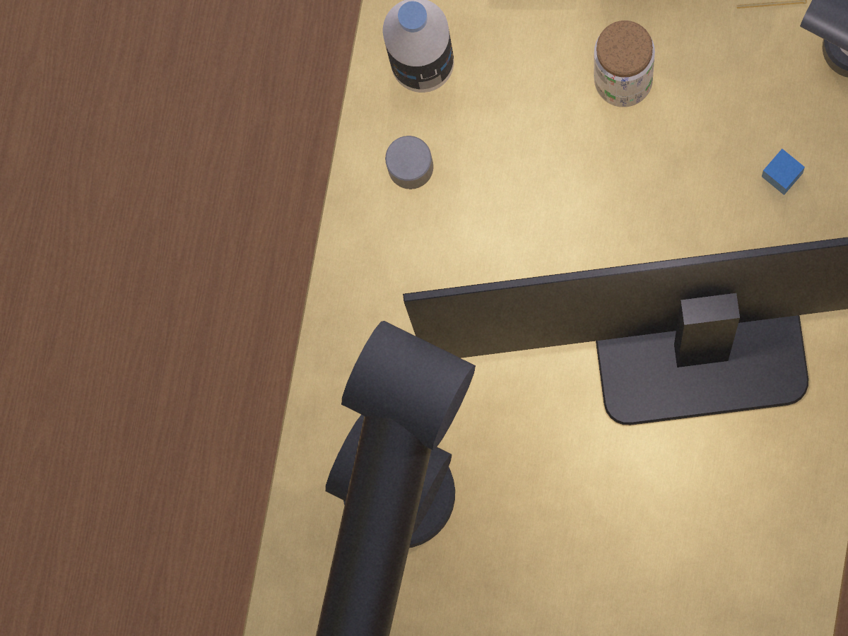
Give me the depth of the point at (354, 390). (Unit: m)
2.90 m
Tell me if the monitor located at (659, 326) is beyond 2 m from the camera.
Yes
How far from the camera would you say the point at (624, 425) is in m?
3.28 m
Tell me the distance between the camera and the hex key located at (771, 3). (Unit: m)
3.35 m
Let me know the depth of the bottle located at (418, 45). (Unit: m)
3.21 m
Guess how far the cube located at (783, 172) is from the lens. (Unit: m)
3.29 m
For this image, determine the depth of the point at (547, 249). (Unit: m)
3.32 m
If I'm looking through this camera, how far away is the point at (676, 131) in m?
3.34 m
